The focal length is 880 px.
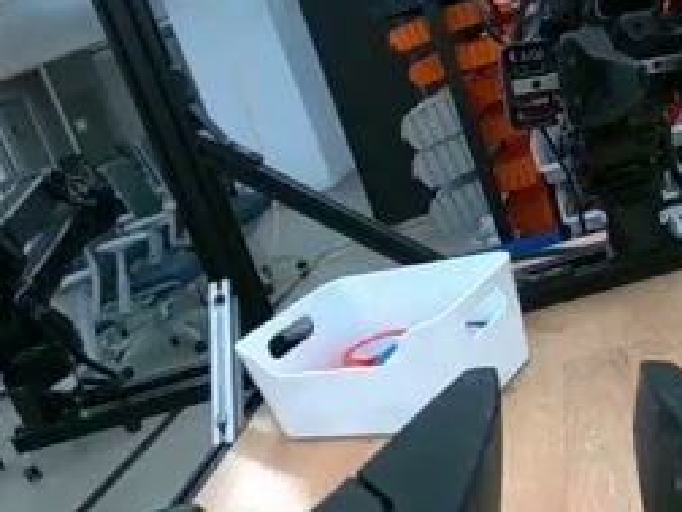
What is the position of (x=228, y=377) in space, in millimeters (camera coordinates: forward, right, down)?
(771, -91, 103)

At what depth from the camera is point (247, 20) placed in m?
5.340

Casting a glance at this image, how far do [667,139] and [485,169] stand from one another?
218.9 centimetres

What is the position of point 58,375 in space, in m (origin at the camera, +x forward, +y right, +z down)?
(0.914, -0.272, 0.117)

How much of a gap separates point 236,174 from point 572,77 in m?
0.347

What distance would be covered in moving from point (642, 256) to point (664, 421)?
2.245ft

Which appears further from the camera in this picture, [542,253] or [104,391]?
[104,391]

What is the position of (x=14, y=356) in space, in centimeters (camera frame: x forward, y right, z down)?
(89.9, -30.7, 9.6)

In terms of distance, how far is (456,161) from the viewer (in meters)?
3.027

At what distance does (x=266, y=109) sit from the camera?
17.735ft

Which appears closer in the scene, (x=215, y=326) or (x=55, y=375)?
(x=215, y=326)

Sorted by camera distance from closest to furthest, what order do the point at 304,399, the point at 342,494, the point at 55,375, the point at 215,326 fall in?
the point at 342,494 < the point at 304,399 < the point at 215,326 < the point at 55,375

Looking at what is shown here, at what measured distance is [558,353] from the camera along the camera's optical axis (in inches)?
25.65

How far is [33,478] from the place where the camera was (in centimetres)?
367.0

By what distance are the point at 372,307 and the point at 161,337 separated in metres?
4.059

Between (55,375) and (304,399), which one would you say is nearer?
(304,399)

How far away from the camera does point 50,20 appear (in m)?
5.159

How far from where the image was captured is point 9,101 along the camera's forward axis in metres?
5.245

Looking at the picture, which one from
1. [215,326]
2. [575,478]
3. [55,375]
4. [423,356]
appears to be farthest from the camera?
[55,375]

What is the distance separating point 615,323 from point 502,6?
218.1 centimetres

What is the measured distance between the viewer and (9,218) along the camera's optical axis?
89.7 cm

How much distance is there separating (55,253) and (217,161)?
209 millimetres

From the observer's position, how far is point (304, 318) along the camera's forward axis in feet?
2.479
